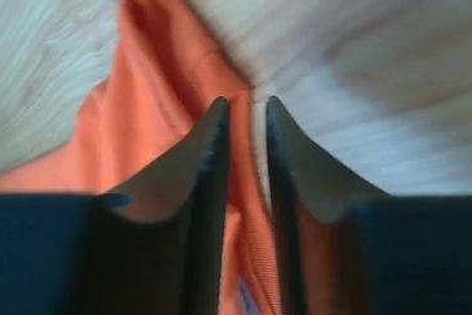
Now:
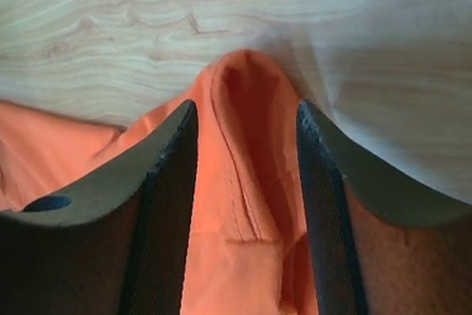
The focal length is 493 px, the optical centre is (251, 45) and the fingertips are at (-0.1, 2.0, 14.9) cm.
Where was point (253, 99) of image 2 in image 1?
[156, 21]
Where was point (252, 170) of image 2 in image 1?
[164, 76]
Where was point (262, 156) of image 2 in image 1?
[170, 64]
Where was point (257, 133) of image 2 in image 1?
[164, 47]
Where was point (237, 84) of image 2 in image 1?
[141, 13]
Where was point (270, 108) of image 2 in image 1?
[171, 26]
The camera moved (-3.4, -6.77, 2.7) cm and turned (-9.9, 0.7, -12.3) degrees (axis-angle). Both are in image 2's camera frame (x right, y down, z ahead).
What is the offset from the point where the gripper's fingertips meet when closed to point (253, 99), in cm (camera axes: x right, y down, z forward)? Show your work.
Same point in image 1: (156, 21)
Lens distortion: small
Corrected for the turn = (156, 21) rotated by (9.9, -0.7, 12.3) degrees = (164, -87)
Disparity in y = -87 - 99 = -186 px
Pixels from centre = -87 - 45 = -132 px
Depth = (focal length * move down - pixels from centre * move ahead) / disparity = (493 * (-6.77) - (-132) * 2.7) / (-186) = (-3337.61 - (-356.4)) / (-186) = -2981.21 / (-186) = 16.0 cm
Right of the camera = (x - centre x) * depth / focal length = (253 - 251) * 16.0 / 493 = 0.1 cm
Down from the camera = (y - centre y) * depth / focal length = (99 - 45) * 16.0 / 493 = 1.8 cm
From the fingertips = (right, down, depth) - fingertips = (0.1, 1.8, 16.0) - (-0.1, 2.0, 14.9) = (0.2, -0.2, 1.1) cm
Would the fingertips close on that exact spot? maybe
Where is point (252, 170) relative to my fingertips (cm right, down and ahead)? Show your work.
Same point in image 1: (164, 76)
Lens distortion: small
Corrected for the turn = (164, 76) rotated by (9.9, -0.7, 12.3) degrees = (162, -29)
Disparity in y = -29 - 170 = -199 px
Pixels from centre = -29 - 45 = -74 px
Depth = (focal length * move down - pixels from centre * move ahead) / disparity = (493 * (-6.77) - (-74) * 2.7) / (-199) = (-3337.61 - (-199.8)) / (-199) = -3137.81 / (-199) = 15.8 cm
Right of the camera = (x - centre x) * depth / focal length = (252 - 251) * 15.8 / 493 = 0.0 cm
Down from the camera = (y - centre y) * depth / focal length = (170 - 45) * 15.8 / 493 = 4.0 cm
From the fingertips = (right, down, depth) - fingertips = (0.0, 4.0, 15.8) - (-0.1, 2.0, 14.9) = (0.1, 2.0, 0.9) cm
Would the fingertips close on that exact spot? no
